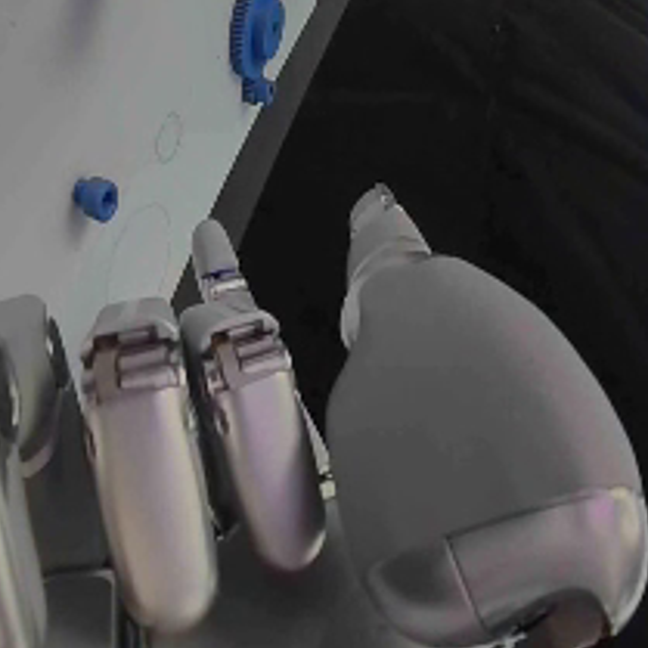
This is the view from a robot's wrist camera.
Does the point at column 221, row 162 appear closer to the camera than the point at column 646, row 57 in this picture? Yes or no?
Yes
Which is closer to the camera if you compare the point at column 60, row 249 and the gear at column 258, row 20?
The point at column 60, row 249
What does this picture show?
A grey robotic hand is seen close up beside a white surface holding a few blue plastic parts, with a dark background to the right.
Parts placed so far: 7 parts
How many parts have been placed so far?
7 parts
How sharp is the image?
It is rather soft and low in resolution, with fine detail blurred.
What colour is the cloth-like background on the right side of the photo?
Black
Estimate the camera's range to the point at column 125, row 277.
8.3 in
